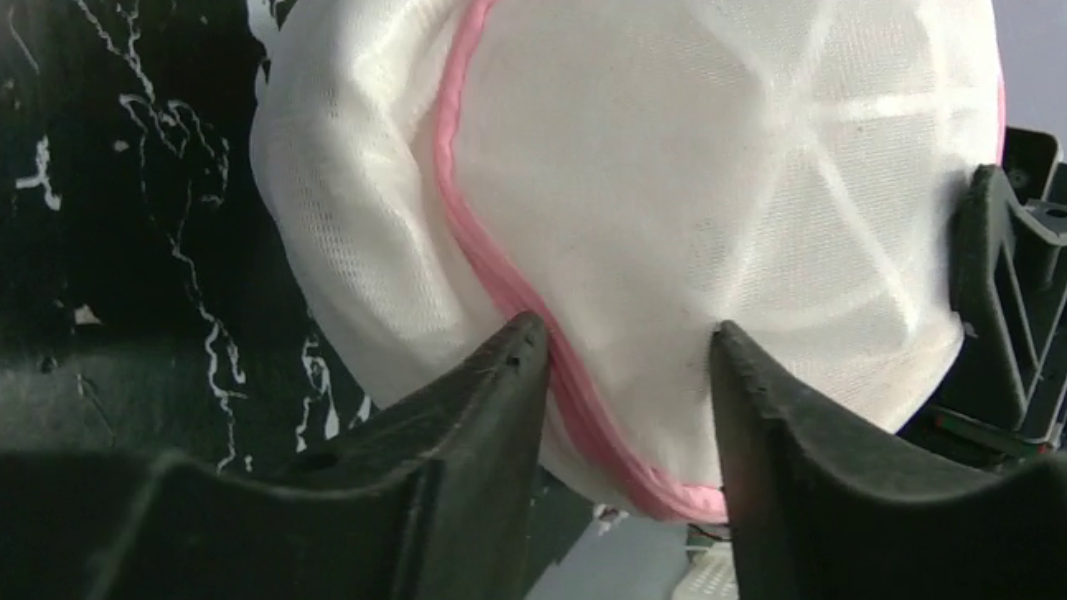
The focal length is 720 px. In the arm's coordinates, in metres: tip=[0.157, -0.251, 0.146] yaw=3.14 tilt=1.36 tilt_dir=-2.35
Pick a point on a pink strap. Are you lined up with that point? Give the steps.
Pink strap: at (667, 498)
Where the gripper would land, going straight down: (148, 299)
Error right in the picture ≈ -0.008 m, ignoring height (the point only appears right of the landing spot because of the viewpoint)
Error up in the picture ≈ -0.031 m
Picture right, in the arm's axes = (cos(yaw), sin(yaw)) = (cos(3.14), sin(3.14)) = (-1.000, 0.002)
Picture up, in the arm's axes = (-sin(yaw), cos(yaw)) = (-0.002, -1.000)
Move = error right * picture right + error up * picture up = -0.008 * (-1.000, 0.002) + (-0.031) * (-0.002, -1.000) = (0.008, 0.031) m
Goal = tip + move = (0.157, -0.251) + (0.008, 0.031) = (0.165, -0.220) m
Length of the move = sqrt(0.008^2 + 0.031^2) = 0.032 m
Lined up (within 0.02 m)? 0.032 >= 0.02, so no
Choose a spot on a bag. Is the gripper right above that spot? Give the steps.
Bag: at (632, 114)
Where the gripper would land, going straight down: (148, 299)
Error right in the picture ≈ 0.005 m
Error up in the picture ≈ 0.045 m
Picture right, in the arm's axes = (cos(yaw), sin(yaw)) = (cos(3.14), sin(3.14)) = (-1.000, 0.002)
Picture up, in the arm's axes = (-sin(yaw), cos(yaw)) = (-0.002, -1.000)
Move = error right * picture right + error up * picture up = 0.005 * (-1.000, 0.002) + 0.045 * (-0.002, -1.000) = (-0.005, -0.045) m
Goal = tip + move = (0.157, -0.251) + (-0.005, -0.045) = (0.152, -0.296) m
Length of the move = sqrt((-0.005)^2 + (-0.045)^2) = 0.045 m
Lined up (within 0.02 m)? 0.045 >= 0.02, so no
